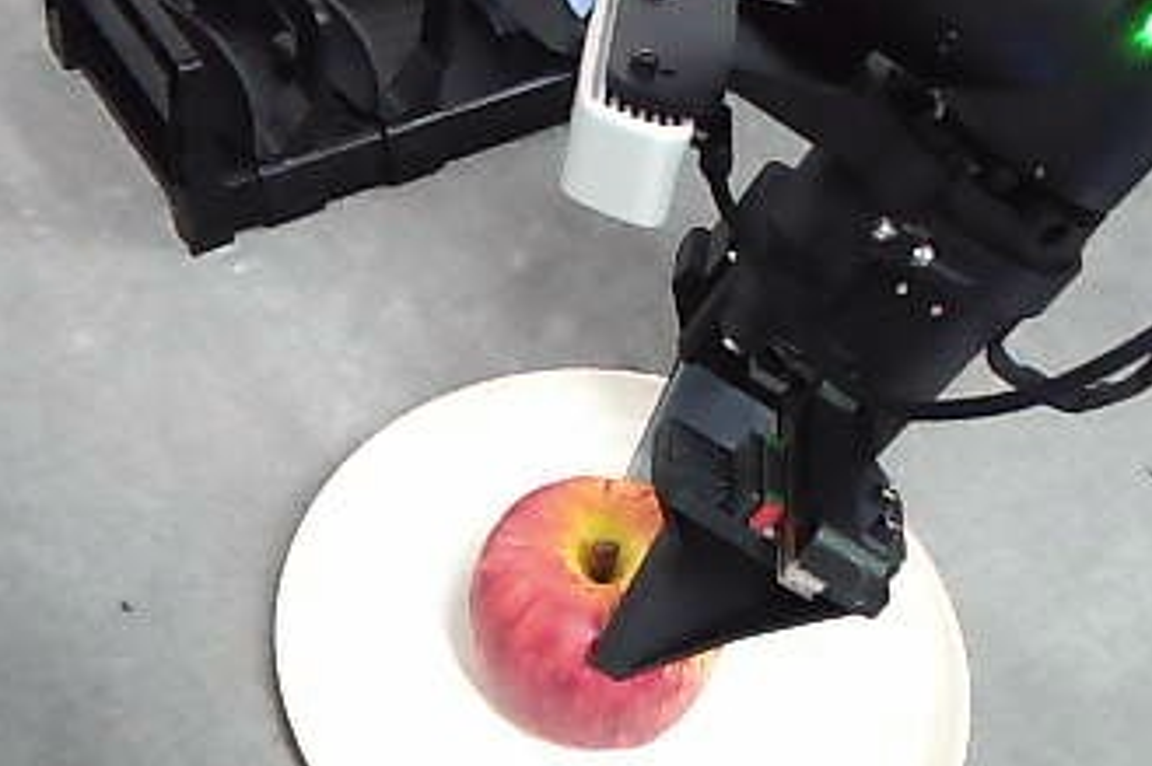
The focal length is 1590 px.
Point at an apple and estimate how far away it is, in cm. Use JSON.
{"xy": [568, 547], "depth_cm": 44.1}
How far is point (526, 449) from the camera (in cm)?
51.8
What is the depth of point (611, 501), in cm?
45.3
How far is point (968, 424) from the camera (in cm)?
55.1
